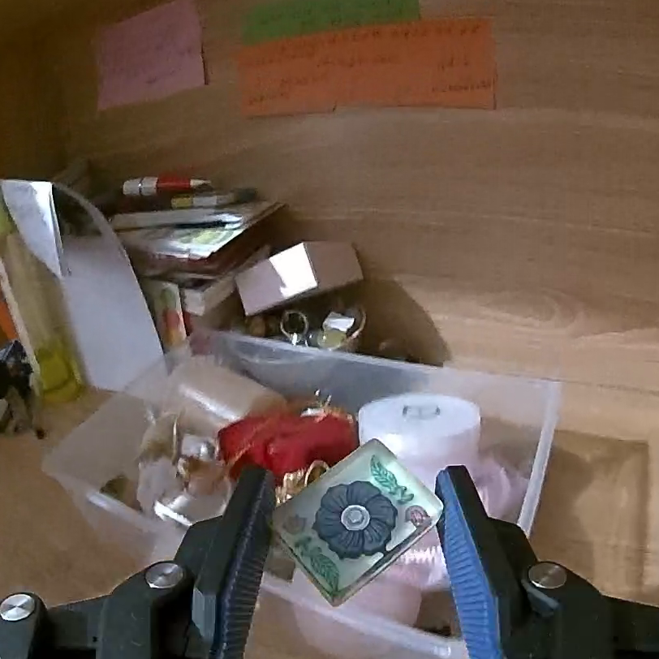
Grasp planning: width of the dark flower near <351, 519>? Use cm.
1.9 cm wide.
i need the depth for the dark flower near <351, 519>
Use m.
The camera is 0.112 m from the dark flower near <351, 519>.
